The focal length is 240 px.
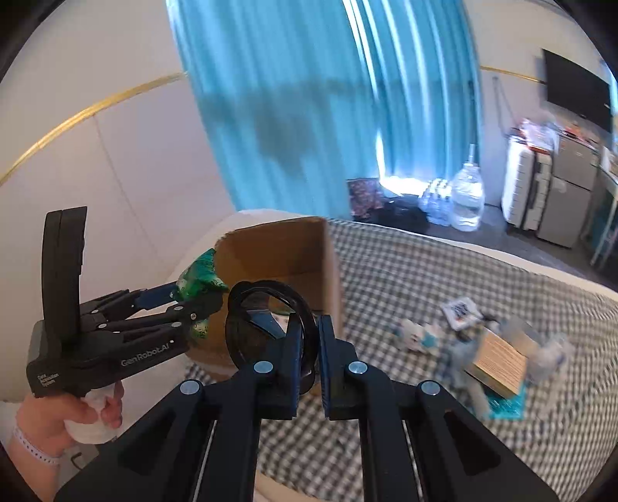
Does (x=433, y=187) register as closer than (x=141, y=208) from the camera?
No

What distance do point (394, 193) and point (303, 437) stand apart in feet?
6.070

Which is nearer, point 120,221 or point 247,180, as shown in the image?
point 120,221

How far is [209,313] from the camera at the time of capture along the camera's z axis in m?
0.180

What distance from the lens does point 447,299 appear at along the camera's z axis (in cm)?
39.3

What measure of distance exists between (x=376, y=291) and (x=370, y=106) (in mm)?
1801

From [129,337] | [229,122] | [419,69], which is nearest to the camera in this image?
[129,337]

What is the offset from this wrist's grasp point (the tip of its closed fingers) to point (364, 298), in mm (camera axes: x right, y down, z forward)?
(108, 42, 325)

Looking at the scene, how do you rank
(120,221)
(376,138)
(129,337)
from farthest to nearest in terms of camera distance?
(376,138), (120,221), (129,337)

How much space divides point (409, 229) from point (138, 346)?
161.4cm

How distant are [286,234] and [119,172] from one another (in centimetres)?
49.9

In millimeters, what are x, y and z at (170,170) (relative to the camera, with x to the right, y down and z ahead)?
(-414, -264, 592)

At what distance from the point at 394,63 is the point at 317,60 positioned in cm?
88.9

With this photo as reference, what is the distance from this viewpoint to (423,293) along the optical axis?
418 millimetres

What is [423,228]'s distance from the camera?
4.874 ft

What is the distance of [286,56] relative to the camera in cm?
83.0

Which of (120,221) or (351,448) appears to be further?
(120,221)

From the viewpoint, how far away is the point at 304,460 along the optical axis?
9.77 inches

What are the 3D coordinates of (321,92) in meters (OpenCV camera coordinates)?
(0.067, -0.916, 1.083)

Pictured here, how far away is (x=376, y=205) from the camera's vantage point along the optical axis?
5.399ft

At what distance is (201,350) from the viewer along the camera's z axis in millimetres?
276

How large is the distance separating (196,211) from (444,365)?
0.781 metres

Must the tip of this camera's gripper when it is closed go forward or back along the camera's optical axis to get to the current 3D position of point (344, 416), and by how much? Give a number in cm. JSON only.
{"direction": "back", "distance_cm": 6.0}

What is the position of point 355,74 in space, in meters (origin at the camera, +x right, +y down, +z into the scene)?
(0.349, -1.386, 1.370)

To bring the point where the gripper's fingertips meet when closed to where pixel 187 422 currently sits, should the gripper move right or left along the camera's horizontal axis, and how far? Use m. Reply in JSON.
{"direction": "left", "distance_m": 0.037}

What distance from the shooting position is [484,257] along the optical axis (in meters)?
0.408

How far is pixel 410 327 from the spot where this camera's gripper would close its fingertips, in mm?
282
